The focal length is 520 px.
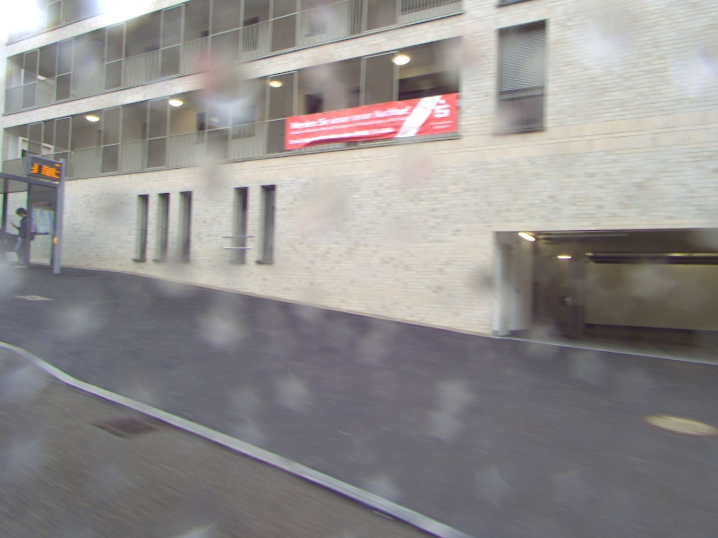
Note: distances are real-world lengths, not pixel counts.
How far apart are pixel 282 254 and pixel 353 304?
2.67m

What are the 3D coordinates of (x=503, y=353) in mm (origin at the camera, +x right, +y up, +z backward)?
(2631, -1493, -9546)

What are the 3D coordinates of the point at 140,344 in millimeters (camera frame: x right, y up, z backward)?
(-3170, -1059, -7608)

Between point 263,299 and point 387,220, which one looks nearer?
point 387,220

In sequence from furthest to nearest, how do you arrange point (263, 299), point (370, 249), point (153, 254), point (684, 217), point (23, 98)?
point (23, 98) → point (153, 254) → point (263, 299) → point (370, 249) → point (684, 217)

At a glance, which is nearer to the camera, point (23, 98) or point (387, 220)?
point (387, 220)

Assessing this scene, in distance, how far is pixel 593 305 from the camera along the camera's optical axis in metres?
22.5

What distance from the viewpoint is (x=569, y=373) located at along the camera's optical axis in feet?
27.5

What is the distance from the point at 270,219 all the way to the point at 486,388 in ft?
33.0

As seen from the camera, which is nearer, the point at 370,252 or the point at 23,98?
the point at 370,252

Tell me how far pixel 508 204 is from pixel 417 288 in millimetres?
2828

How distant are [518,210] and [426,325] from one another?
10.9 ft

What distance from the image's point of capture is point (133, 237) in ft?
58.2

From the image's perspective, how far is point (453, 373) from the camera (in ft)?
25.6

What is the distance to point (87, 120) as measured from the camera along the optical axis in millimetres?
20973

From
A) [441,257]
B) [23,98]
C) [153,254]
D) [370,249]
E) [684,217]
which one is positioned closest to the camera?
[684,217]

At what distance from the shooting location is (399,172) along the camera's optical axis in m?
13.1

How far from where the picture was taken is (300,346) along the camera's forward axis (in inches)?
351

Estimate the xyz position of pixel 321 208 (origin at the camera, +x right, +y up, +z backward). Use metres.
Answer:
(-1.02, 1.56, -14.13)

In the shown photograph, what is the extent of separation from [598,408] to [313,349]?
14.5 ft

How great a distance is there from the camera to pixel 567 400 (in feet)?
22.1

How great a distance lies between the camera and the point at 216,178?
16.1 m

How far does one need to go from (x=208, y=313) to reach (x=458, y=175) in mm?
6433
